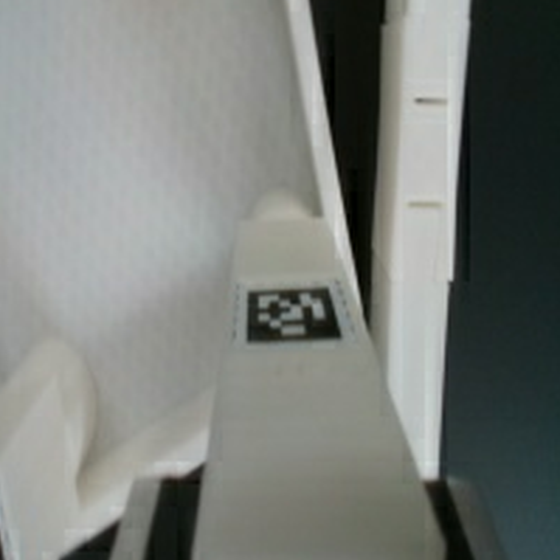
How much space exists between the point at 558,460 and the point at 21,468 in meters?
0.22

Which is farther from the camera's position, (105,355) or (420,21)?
(105,355)

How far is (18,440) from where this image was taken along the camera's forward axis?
0.15 meters

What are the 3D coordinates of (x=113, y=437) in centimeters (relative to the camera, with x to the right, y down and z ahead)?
(-7.4, 4.0, 19.8)

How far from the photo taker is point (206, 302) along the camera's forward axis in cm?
19.0

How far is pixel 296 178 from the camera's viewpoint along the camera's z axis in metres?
0.18

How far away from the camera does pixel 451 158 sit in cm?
15.5

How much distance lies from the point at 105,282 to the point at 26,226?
0.03 m

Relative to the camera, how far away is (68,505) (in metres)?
0.17

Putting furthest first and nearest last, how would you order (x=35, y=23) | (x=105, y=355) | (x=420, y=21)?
(x=105, y=355)
(x=35, y=23)
(x=420, y=21)

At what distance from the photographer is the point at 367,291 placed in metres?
0.19

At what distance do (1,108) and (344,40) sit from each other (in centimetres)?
13.8

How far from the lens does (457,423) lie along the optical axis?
0.662 ft

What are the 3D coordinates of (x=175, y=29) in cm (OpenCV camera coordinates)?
(-4.1, -5.5, 17.4)

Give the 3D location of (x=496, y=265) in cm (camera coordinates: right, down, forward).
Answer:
(9.2, -0.3, 19.2)

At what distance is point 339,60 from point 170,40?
67 mm

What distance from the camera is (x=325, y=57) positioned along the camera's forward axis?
0.18 metres

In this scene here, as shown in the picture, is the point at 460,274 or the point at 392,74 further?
the point at 460,274

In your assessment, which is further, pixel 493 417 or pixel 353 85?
pixel 493 417

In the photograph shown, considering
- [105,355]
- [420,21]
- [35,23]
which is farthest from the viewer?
[105,355]

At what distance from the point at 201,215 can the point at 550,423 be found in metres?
0.16

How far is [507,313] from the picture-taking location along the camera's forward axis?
19.5cm

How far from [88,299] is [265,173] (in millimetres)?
82
